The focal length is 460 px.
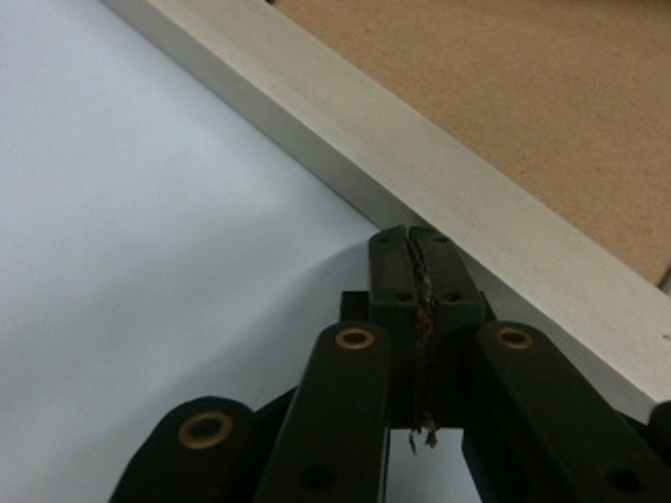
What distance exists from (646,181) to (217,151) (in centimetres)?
14.0

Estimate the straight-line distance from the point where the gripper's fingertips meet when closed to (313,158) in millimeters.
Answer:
39

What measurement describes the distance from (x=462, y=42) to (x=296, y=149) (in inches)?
3.50

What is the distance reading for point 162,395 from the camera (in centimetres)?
10.6

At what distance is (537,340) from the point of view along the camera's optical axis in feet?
0.228

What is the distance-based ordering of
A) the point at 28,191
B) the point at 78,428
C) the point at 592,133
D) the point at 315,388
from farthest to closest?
the point at 592,133 > the point at 28,191 > the point at 78,428 > the point at 315,388

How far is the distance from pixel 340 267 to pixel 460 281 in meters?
0.034

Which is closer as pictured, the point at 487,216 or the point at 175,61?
the point at 487,216

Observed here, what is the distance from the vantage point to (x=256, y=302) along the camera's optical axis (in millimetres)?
117

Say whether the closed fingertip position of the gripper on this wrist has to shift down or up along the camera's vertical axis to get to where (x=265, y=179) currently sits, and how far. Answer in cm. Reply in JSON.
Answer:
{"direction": "up", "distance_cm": 2.6}

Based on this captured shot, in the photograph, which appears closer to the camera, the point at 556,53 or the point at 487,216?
the point at 487,216

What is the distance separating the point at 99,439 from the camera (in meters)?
0.101

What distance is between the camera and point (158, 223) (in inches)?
4.93

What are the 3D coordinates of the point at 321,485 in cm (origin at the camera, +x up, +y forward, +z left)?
(-2.6, 5.0, 0.1)

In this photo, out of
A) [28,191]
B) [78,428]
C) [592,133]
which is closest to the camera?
[78,428]

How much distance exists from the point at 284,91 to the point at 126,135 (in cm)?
5.1

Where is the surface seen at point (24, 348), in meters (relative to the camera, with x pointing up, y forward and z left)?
(-0.023, 0.110, 0.072)

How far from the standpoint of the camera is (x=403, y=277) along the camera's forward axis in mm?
84

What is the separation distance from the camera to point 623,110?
16.0 centimetres

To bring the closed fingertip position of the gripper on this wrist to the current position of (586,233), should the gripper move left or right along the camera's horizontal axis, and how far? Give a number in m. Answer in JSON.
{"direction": "right", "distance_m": 0.057}

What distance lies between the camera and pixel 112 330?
4.45 inches

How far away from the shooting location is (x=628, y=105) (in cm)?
16.1

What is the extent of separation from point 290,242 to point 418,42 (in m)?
0.098

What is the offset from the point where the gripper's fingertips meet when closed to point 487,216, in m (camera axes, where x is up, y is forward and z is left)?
(0.016, 0.001, -0.022)

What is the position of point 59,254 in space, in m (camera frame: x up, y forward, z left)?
(-0.001, 0.121, 0.070)

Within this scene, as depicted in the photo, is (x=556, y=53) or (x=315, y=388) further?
(x=556, y=53)
